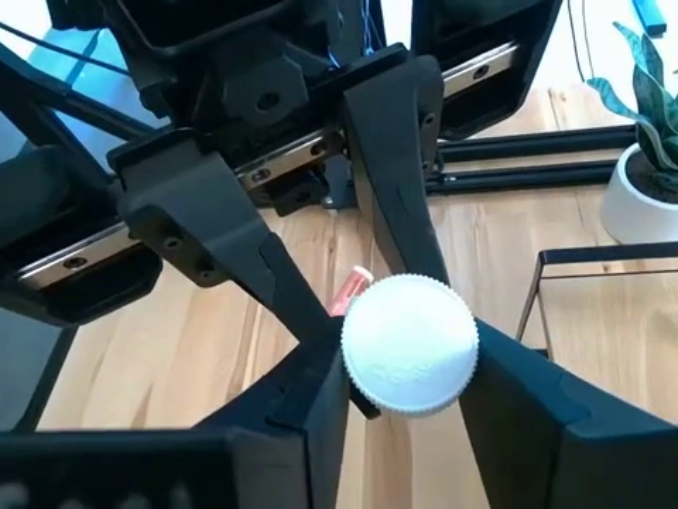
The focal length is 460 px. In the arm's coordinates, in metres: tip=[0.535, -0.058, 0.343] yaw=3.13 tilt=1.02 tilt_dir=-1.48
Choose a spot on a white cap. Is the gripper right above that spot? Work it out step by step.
White cap: at (408, 330)
Where the gripper would land: (406, 334)
Offset right in the picture ≈ 0.001 m
Offset up in the picture ≈ -0.008 m
Picture right, in the arm's axes = (cos(yaw), sin(yaw)) = (cos(3.13), sin(3.13)) = (-1.000, 0.012)
Picture up, in the arm's axes = (-sin(yaw), cos(yaw)) = (-0.012, -1.000)
Move = offset right × picture right + offset up × picture up = 0.001 × (-1.000, 0.012) + (-0.008) × (-0.012, -1.000) = (-0.001, 0.008) m
Goal = tip + move = (0.535, -0.058) + (-0.001, 0.008) = (0.534, -0.050) m
Distance to move = √((-0.001)² + 0.008²) = 0.008 m
Lined up (within 0.02 m)? 0.008 < 0.02, so yes
